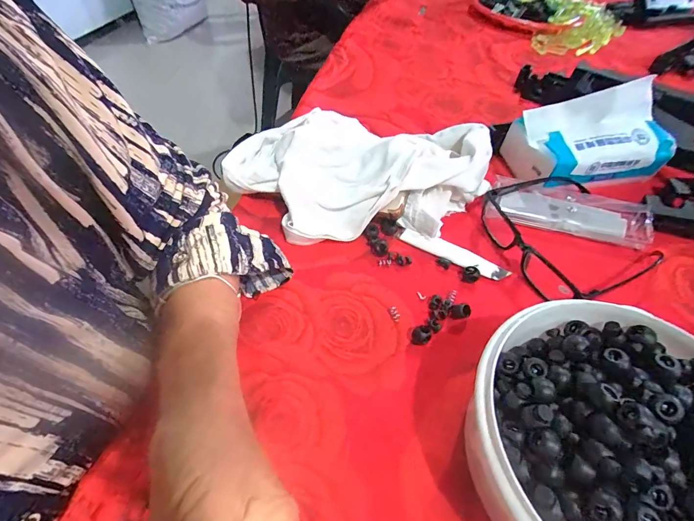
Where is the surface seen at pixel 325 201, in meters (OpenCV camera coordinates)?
(-0.021, -0.058, 0.357)

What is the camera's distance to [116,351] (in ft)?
0.749

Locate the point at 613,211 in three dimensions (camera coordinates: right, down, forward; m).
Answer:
(0.283, -0.052, 0.386)

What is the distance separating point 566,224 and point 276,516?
1.214 feet

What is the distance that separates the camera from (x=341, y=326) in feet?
0.999

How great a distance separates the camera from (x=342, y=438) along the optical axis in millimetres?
251

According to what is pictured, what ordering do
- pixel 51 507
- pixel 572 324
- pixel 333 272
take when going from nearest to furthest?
pixel 51 507, pixel 572 324, pixel 333 272

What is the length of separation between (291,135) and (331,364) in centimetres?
25.4

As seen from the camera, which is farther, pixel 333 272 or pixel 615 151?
pixel 615 151

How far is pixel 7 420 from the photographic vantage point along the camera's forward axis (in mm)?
168

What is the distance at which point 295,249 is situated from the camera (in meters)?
0.356

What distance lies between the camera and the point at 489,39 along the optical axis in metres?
0.790

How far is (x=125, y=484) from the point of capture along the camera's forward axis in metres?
0.220

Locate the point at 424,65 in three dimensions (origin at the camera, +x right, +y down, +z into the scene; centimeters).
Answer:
(13.5, -33.8, 63.1)

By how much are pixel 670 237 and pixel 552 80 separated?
0.309 metres

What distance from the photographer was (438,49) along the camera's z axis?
0.699 metres

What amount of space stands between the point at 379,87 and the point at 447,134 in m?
0.190

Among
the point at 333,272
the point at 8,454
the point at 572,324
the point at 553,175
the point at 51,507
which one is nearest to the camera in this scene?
the point at 8,454

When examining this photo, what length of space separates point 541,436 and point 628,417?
0.148 feet

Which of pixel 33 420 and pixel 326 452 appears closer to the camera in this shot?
pixel 33 420

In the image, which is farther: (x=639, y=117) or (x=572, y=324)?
(x=639, y=117)

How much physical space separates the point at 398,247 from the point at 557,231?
17.0 cm

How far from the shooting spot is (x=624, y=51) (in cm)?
71.7
